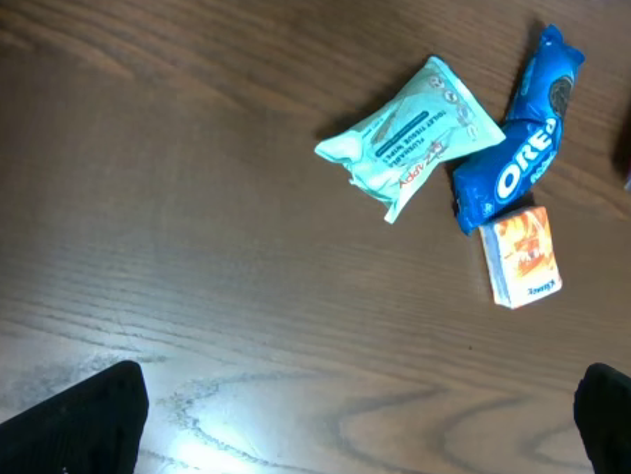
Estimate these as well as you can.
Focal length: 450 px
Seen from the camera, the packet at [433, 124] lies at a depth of 32.0 cm.
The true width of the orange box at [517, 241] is 5.4 cm.
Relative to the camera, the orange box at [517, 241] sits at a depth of 36.1 cm.
